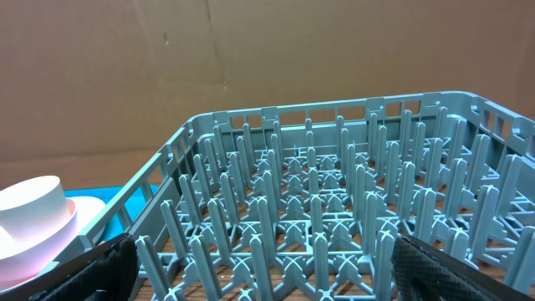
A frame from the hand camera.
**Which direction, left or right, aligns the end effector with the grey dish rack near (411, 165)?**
right

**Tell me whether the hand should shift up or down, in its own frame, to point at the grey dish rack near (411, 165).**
down

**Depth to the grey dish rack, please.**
11.7 inches

